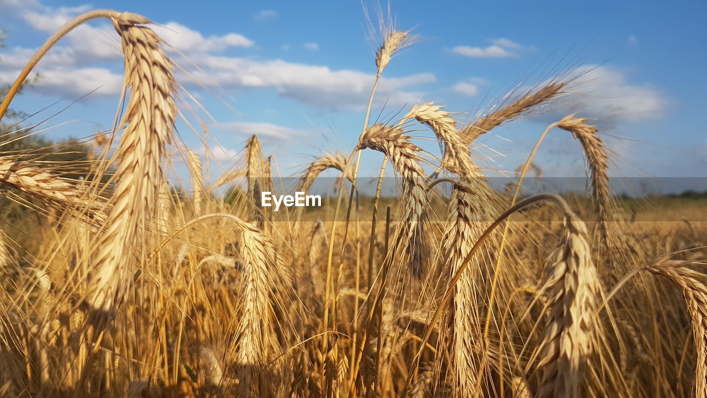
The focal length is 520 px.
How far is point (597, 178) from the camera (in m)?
0.393
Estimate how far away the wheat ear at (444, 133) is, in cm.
30.6
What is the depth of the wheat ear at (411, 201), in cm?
24.4
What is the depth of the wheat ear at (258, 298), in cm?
27.3
